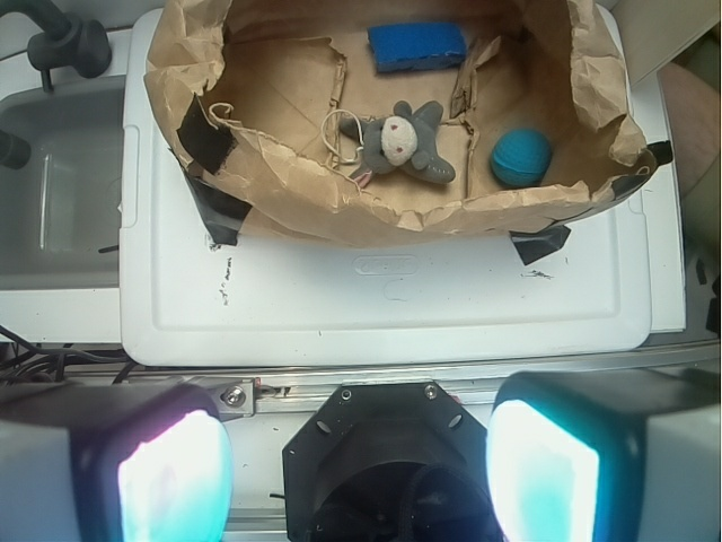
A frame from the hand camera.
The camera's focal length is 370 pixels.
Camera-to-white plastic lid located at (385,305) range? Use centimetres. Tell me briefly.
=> 27.9 centimeters or so.
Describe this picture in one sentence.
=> Seen from above, an open brown paper bag holding a grey stuffed animal, a blue block and a blue ball rests on a white plastic lid beside a grey sink, with parts of a gripper at the bottom edge.
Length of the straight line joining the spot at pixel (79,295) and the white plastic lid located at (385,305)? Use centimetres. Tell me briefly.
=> Approximately 25.0 centimeters.
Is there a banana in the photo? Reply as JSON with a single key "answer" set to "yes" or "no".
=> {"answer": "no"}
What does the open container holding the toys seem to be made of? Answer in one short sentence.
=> It seems to be made of brown paper.
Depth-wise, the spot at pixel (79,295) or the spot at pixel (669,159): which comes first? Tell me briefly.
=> The closer one is the spot at pixel (669,159).
